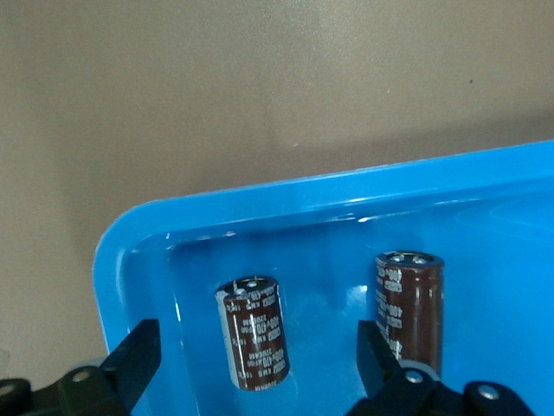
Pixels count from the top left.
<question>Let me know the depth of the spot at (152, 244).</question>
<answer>0.154 m.</answer>
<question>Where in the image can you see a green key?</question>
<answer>Not in the image.</answer>
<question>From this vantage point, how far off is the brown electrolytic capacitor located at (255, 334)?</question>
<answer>0.149 m.</answer>
